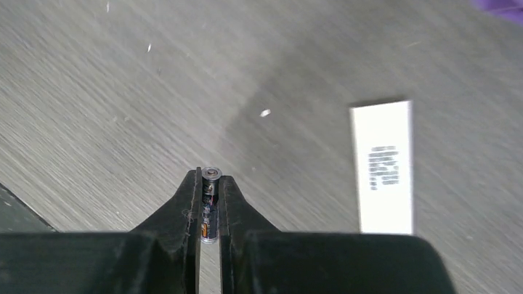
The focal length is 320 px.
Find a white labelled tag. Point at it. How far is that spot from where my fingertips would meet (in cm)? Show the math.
Where the fingertips would meet: at (211, 179), depth ≈ 14.9 cm
White labelled tag: at (381, 120), depth ≈ 17.1 cm
Forward = object depth − fingertip depth = 17.1 − 14.9 = 2.2 cm
Right of the fingertips ≈ 9.3 cm
Down from the fingertips ≈ -2.9 cm
Distance = √(forward² + right² + down²) = √(2.2² + 9.3² + (-2.9)²) = 10.0 cm
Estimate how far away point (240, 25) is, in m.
0.176
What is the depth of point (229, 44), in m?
0.180
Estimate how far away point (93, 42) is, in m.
0.199
